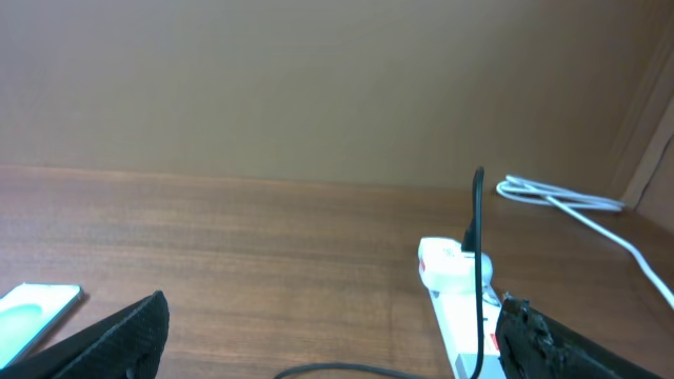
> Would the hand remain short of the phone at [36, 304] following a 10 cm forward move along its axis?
Yep.
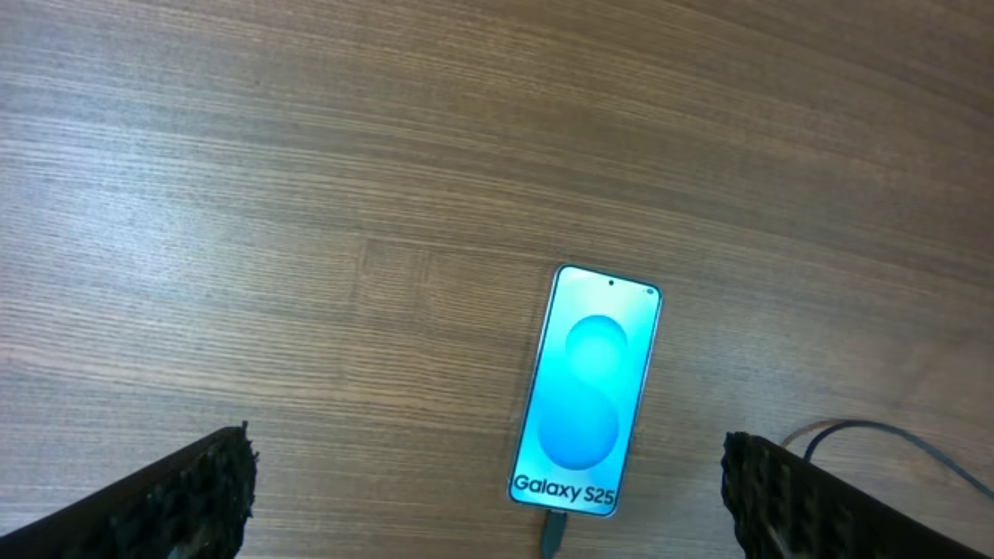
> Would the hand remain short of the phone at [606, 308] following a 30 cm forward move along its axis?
Nope.
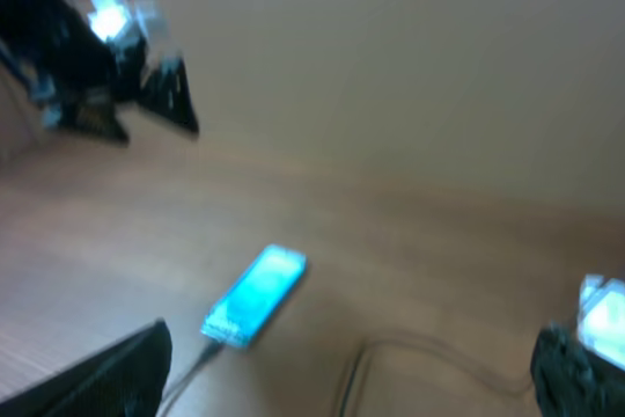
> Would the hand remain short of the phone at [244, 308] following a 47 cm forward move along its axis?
Nope.
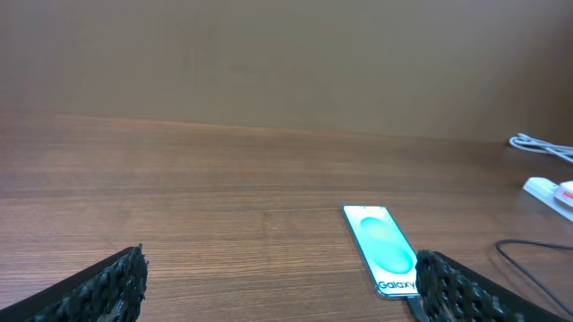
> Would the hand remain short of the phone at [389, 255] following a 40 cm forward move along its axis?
Nope.
